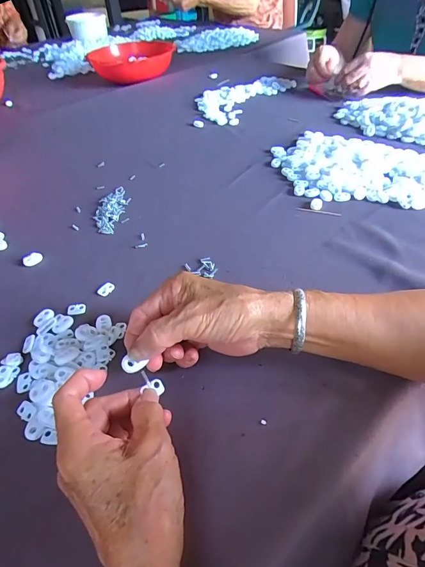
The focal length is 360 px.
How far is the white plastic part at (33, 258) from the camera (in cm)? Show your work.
Edge pixels: (22, 264), (42, 254)
Real span ~ 2.7 cm
Span in pixels = sqrt((42 - 22)**2 + (264 - 254)**2) = 22 px
Depth = focal length * real span / span in pixels = 360 * 2.7 / 22 = 44.2 cm
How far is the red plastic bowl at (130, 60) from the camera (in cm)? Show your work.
Edge pixels: (86, 59), (175, 47)
Real span ~ 24.9 cm
Span in pixels = sqrt((175 - 86)**2 + (59 - 47)**2) = 90 px
Depth = focal length * real span / span in pixels = 360 * 24.9 / 90 = 99.6 cm
